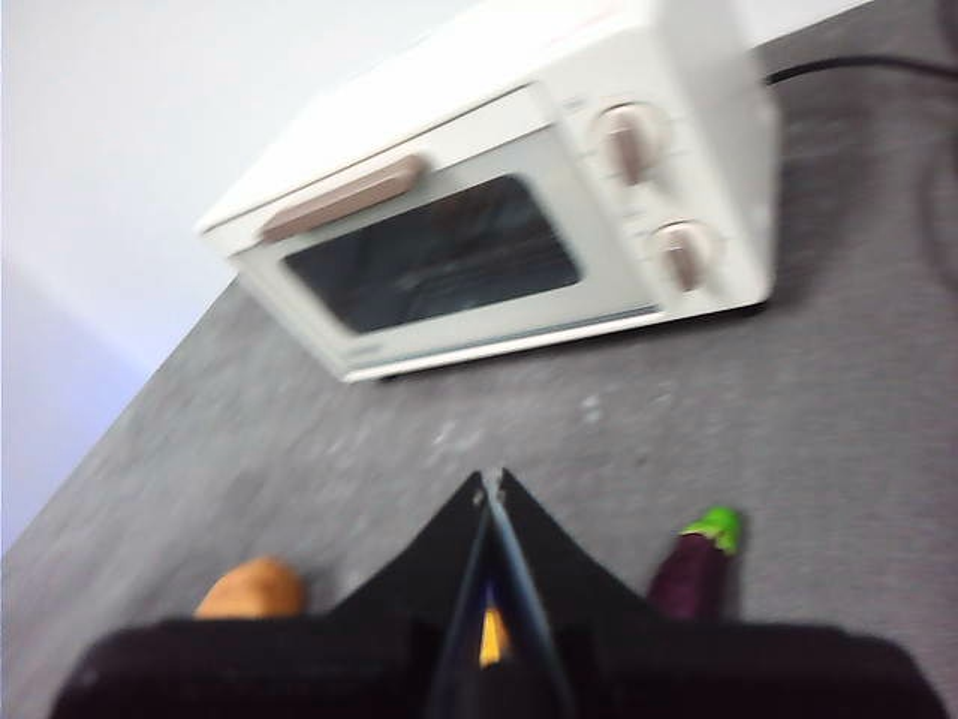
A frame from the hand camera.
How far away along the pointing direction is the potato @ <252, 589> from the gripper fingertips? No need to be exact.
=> around 22 cm
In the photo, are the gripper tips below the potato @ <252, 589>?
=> no
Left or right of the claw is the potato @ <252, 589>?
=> left
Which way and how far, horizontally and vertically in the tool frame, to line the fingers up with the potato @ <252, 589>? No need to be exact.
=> left 15 cm; down 21 cm
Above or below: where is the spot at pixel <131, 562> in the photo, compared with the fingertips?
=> below
